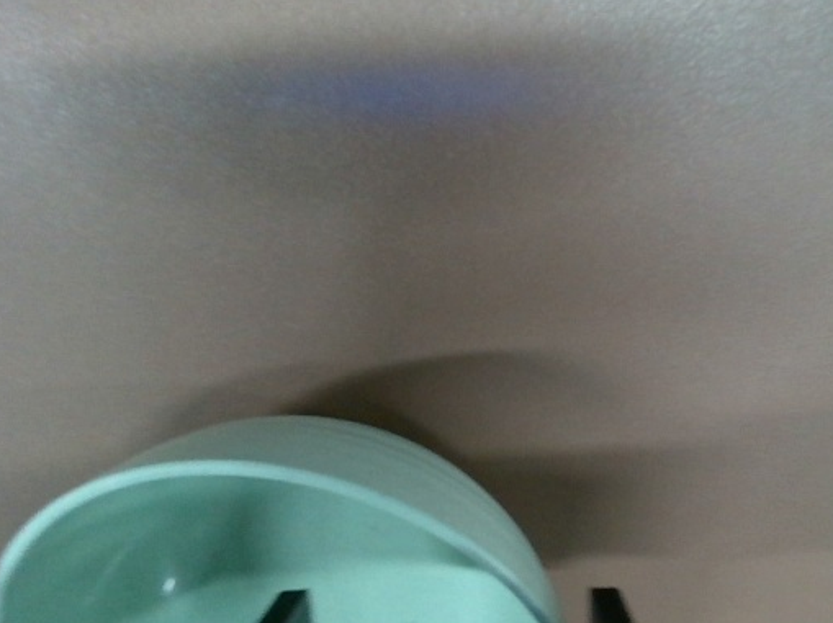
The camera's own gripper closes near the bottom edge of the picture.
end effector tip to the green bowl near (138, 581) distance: 8 centimeters
